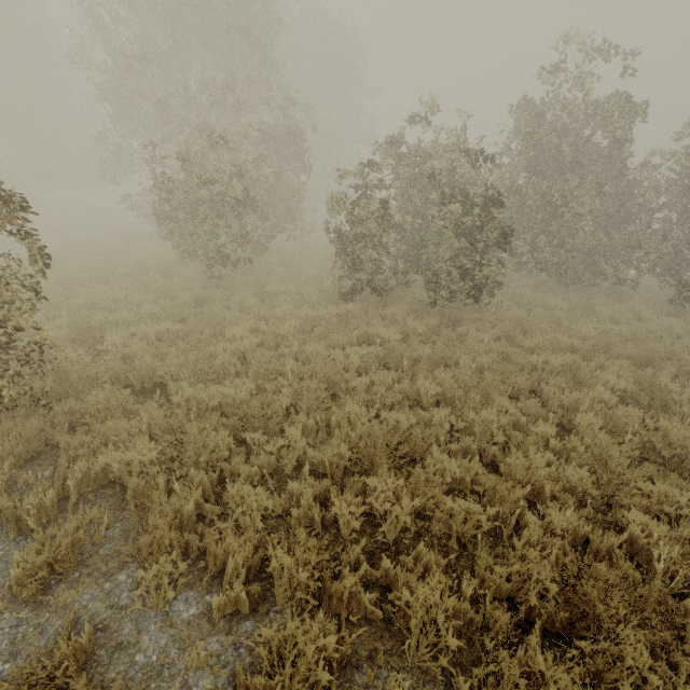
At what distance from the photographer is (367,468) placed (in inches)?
188

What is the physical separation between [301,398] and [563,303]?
33.7 feet

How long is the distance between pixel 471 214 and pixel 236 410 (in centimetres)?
665

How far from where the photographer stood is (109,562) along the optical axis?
3.38 metres

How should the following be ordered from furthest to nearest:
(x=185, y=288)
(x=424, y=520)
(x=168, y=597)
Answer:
(x=185, y=288), (x=424, y=520), (x=168, y=597)

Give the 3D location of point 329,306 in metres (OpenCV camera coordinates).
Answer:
(-0.43, -1.06, 9.55)

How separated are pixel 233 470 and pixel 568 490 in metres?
4.47

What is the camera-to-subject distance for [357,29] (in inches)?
1038

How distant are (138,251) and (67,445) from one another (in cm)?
1133

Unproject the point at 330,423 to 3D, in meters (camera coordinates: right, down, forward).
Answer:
(-0.24, 1.30, 5.73)

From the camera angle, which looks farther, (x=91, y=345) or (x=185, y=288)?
(x=185, y=288)

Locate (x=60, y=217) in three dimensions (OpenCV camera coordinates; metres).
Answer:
(-17.51, -7.87, 21.27)

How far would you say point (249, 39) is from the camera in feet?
42.2

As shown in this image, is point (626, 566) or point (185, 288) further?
point (185, 288)

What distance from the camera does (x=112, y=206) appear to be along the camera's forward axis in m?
31.9

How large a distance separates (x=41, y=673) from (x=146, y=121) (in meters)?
16.5

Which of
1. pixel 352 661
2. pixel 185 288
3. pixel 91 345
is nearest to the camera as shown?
pixel 352 661

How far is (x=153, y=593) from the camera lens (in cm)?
297

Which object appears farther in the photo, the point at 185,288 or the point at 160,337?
the point at 185,288

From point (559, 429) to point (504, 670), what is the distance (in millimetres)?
4391

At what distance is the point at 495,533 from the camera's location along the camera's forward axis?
13.6 ft

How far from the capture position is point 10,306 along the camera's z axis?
4.41 m

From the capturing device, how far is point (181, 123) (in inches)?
499
